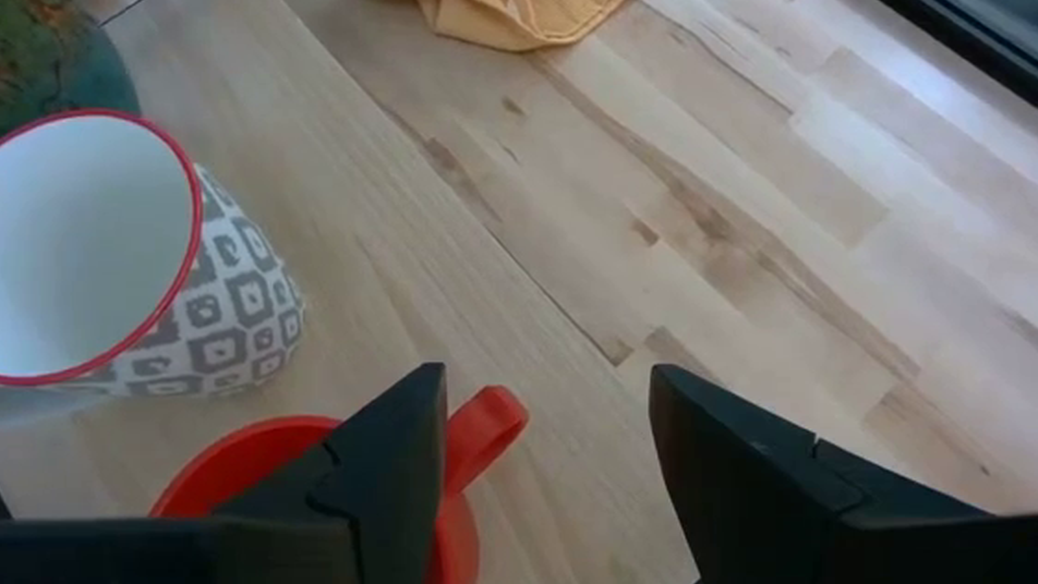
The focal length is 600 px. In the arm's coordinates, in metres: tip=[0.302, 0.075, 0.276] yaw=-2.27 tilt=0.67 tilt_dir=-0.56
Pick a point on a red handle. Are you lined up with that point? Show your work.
Red handle: at (481, 416)
Where the gripper would land if lowered vertically: (573, 438)
Gap right in the picture: about -0.025 m
Gap up in the picture: about 0.001 m
Picture right, in the arm's axes = (cos(yaw), sin(yaw)) = (cos(-2.27), sin(-2.27)) = (-0.644, -0.765)
Picture up, in the arm's axes = (-sin(yaw), cos(yaw)) = (0.765, -0.644)
Move = gap right * picture right + gap up * picture up = -0.025 * (-0.644, -0.765) + 0.001 * (0.765, -0.644) = (0.017, 0.018) m
Goal = tip + move = (0.302, 0.075) + (0.017, 0.018) = (0.319, 0.093) m
Length of the move = sqrt(0.017^2 + 0.018^2) = 0.025 m
Lined up (within 0.02 m)? 0.025 >= 0.02, so no
